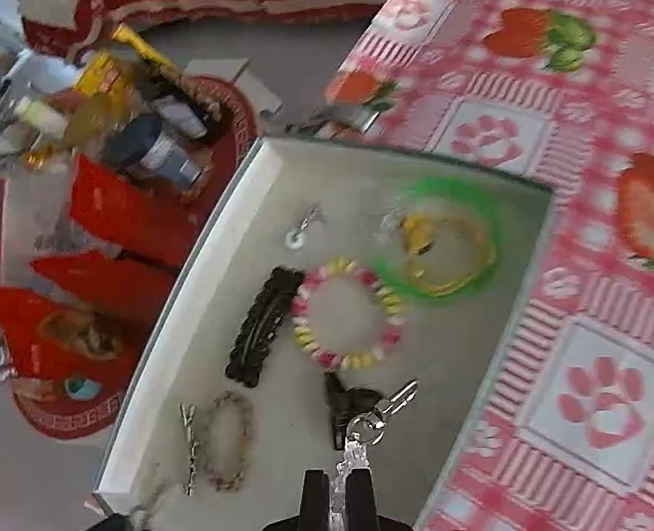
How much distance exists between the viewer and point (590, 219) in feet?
0.758

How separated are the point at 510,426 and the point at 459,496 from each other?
0.144 ft

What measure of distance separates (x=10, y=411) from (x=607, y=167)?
1.972 metres

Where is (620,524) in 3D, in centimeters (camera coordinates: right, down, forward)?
(14.2, 11.4, 16.0)

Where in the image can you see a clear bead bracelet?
[356,449]

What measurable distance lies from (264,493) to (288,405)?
5.5 cm

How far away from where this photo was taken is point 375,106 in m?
0.343

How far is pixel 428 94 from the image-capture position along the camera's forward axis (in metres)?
0.322

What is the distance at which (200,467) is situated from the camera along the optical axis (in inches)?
10.63

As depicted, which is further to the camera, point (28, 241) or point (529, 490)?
point (28, 241)

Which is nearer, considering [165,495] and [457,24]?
[165,495]

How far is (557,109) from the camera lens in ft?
0.880

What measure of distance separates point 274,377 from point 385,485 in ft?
0.311

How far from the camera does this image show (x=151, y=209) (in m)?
0.595

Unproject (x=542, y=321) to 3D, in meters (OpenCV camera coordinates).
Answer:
(0.112, 0.025, 0.221)

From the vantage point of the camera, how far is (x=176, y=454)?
0.284m

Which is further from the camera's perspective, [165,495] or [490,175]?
[165,495]

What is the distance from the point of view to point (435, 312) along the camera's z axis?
243mm
